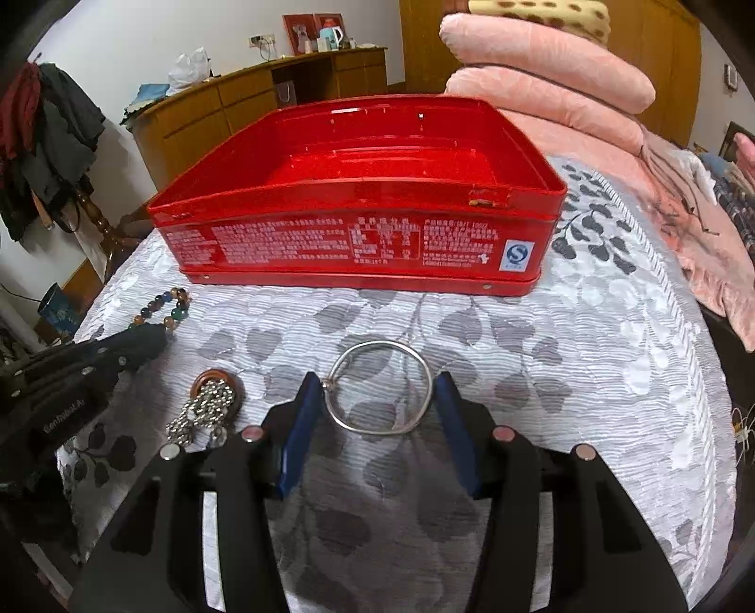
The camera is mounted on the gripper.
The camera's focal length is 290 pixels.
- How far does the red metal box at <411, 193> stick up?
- Approximately 0.067m
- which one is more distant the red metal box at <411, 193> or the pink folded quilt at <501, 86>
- The pink folded quilt
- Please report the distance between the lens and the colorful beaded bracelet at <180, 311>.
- Approximately 0.162m
